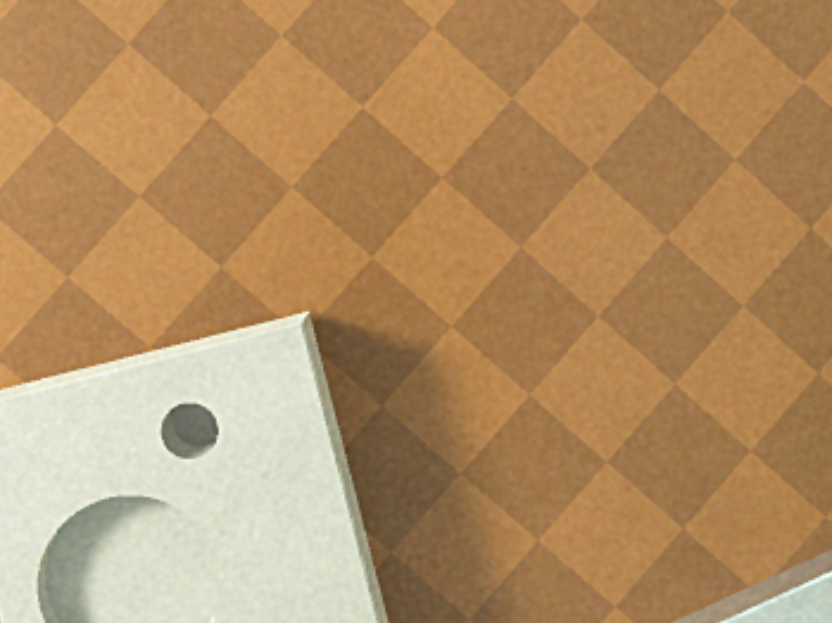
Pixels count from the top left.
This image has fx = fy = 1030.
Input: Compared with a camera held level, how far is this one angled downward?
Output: Around 83 deg.
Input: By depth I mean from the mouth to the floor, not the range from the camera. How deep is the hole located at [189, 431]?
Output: Around 0.4 inches.
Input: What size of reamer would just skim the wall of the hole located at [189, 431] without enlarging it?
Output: Around 0.4 inches.
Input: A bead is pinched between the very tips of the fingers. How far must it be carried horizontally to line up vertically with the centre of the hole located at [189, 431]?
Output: Around 1.7 inches.
